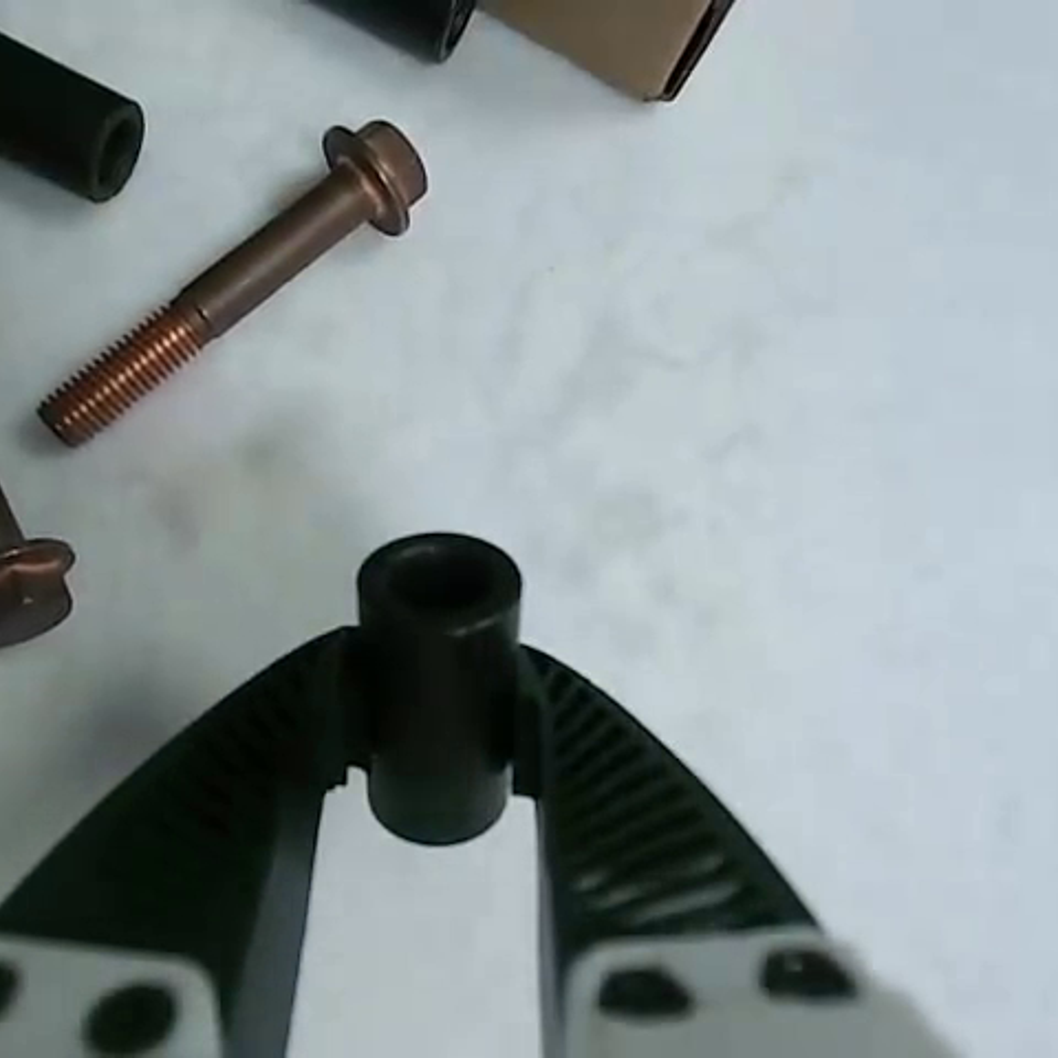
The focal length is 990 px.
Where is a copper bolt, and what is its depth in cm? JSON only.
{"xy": [373, 186], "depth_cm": 16.9}
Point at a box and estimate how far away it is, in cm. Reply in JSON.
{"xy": [642, 45], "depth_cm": 18.3}
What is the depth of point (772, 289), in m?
0.19
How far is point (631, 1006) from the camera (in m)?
0.07
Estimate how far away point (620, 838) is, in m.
0.10
